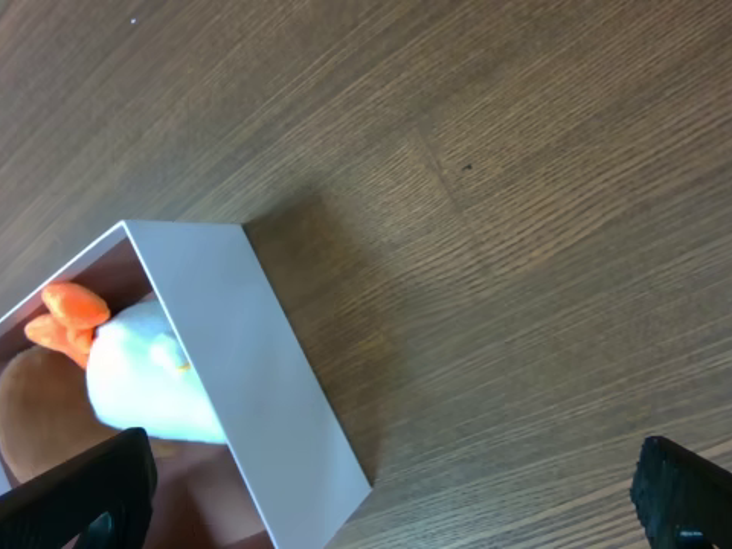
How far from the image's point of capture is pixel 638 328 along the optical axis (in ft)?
0.792

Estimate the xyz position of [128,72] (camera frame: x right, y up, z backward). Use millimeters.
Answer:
(-171, 147, -369)

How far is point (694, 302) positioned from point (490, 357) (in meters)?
0.106

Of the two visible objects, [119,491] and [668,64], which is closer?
[119,491]

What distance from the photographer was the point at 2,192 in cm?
43.4

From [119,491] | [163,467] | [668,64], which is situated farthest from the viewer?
[163,467]

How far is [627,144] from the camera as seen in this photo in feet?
0.782

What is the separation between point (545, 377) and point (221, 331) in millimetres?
176

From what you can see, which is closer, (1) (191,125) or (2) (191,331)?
(2) (191,331)

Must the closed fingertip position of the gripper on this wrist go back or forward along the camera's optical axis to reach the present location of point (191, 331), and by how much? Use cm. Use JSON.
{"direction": "forward", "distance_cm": 15.8}

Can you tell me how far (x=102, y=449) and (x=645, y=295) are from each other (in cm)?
24.2

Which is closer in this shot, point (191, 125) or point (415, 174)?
point (415, 174)

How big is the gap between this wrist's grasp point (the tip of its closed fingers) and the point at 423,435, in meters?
0.210

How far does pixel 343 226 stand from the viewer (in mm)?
306

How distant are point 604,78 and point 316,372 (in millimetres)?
236

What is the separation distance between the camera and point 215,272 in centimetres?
29.1

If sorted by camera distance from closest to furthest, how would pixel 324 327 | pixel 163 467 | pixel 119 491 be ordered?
1. pixel 119 491
2. pixel 324 327
3. pixel 163 467

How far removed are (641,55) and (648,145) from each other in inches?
1.76

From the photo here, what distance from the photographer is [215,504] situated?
0.360 m

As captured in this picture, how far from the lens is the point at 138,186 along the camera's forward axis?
0.372 meters

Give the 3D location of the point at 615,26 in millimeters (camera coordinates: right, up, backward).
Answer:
(125, 124, -237)

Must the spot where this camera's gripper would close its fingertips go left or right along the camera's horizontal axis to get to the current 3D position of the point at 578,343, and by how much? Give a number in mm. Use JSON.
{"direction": "right", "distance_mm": 106}

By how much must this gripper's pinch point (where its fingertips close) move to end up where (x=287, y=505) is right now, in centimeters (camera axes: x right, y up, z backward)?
(-4.6, -8.1, -15.6)

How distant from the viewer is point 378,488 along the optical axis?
0.307 meters

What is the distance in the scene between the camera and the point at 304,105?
312mm

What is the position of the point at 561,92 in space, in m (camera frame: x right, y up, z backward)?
(0.102, 0.095, -0.249)

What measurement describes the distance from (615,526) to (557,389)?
0.255 feet
